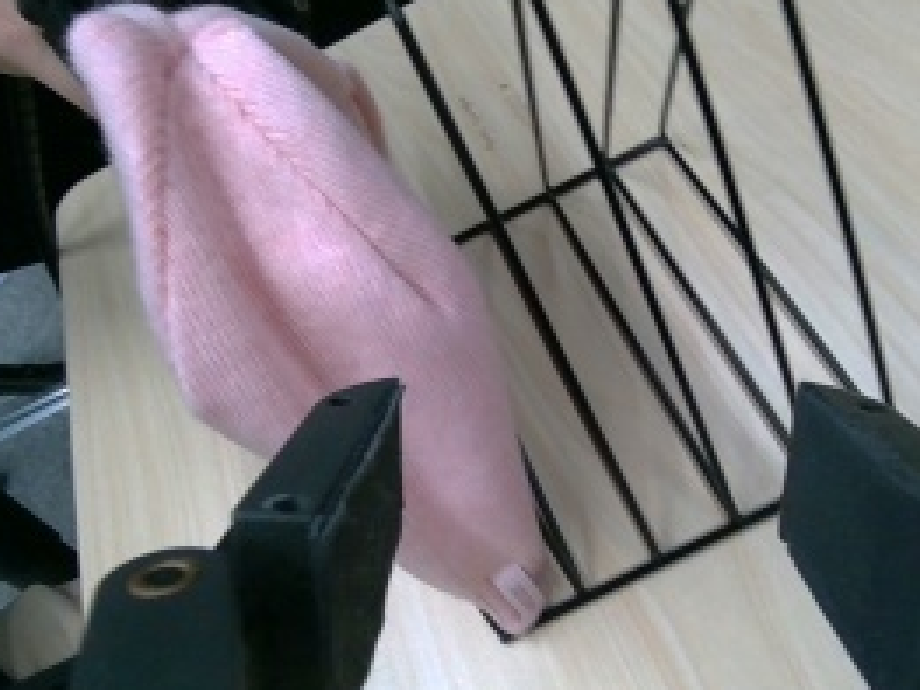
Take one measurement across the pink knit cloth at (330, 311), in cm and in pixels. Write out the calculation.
Physical size ≈ 7.1 cm
Edge pixels: (176, 374), (462, 259)
Size in pixels = √((462 - 176)² + (374 - 259)²) = 308 px
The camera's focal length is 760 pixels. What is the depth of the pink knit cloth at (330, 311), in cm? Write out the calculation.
Distance = focal length × physical size / size in pixels = 760 × 7.1 / 308 = 17.5 cm
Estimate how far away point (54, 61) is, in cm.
25.1
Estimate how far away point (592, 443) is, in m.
0.307
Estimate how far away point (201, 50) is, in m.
0.170
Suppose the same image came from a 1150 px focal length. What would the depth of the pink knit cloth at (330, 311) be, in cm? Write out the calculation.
Distance = focal length × physical size / size in pixels = 1150 × 7.1 / 308 = 26.5 cm
